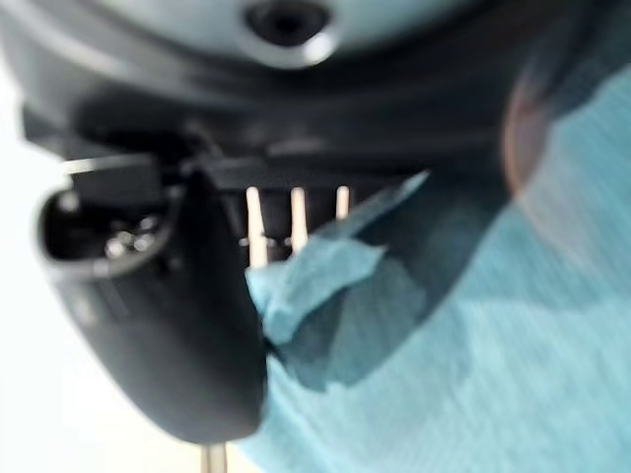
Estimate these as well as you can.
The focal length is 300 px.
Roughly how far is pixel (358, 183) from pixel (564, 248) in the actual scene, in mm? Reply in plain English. ~50 millimetres
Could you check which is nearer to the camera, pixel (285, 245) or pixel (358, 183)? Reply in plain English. Pixel (358, 183) is the nearer one.
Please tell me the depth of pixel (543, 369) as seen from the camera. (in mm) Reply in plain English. The depth is 72 millimetres.
